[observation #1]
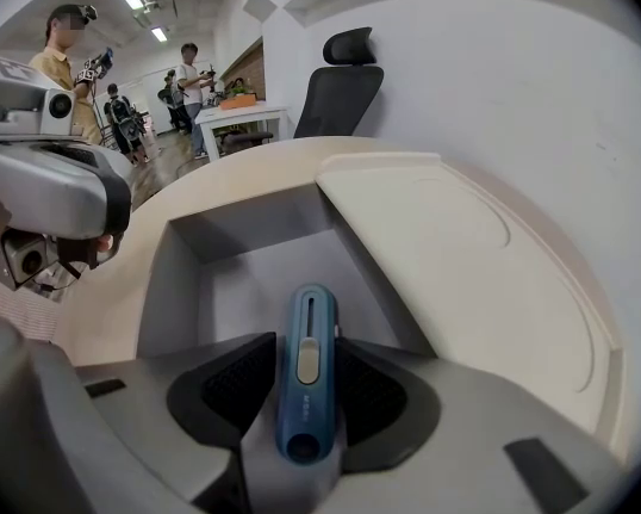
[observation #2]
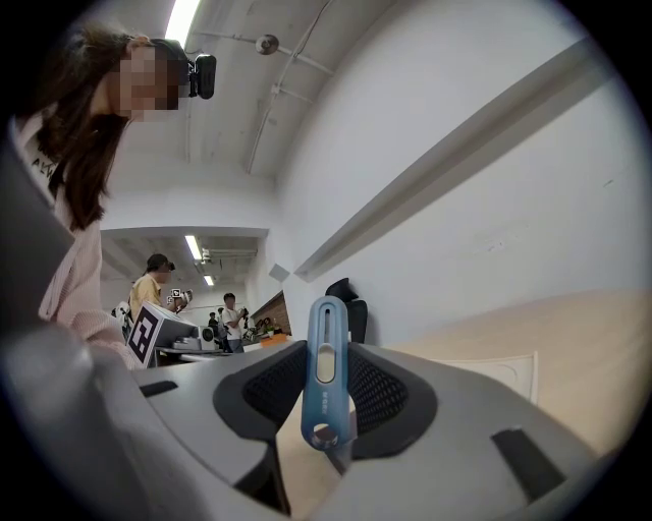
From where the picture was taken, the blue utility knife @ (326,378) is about 3.7 inches away.
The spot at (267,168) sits 83.8 inches from the camera.
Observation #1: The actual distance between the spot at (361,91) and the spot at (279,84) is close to 39.4 inches.
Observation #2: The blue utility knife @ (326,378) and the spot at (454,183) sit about 35.8 inches from each other.
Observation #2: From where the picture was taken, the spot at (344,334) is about 4.1 inches away.
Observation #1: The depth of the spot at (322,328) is 4.2 inches.
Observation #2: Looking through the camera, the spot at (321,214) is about 49.5 inches away.
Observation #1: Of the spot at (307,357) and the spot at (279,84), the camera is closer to the spot at (307,357).
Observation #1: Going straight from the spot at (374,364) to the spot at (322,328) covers 1.8 inches.
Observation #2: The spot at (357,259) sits 45.7 inches from the camera.
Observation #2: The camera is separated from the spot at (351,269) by 47.7 inches.
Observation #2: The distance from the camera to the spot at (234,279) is 225.5 inches.
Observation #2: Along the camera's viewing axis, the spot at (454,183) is 22.3 inches out.
